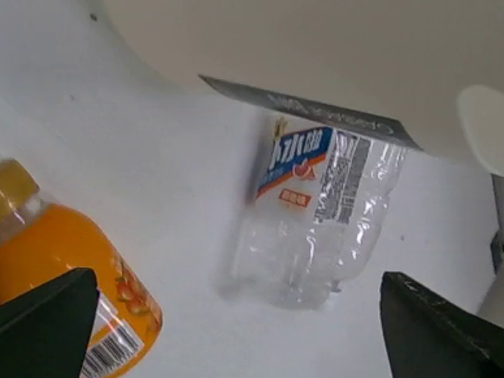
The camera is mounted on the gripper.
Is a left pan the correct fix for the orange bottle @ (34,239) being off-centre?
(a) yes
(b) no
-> (a)
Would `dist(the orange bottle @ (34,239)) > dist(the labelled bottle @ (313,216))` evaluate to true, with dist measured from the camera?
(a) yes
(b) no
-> (b)
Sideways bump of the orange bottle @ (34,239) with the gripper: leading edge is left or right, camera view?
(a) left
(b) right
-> (a)
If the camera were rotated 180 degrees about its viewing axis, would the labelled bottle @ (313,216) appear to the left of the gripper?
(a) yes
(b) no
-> (a)
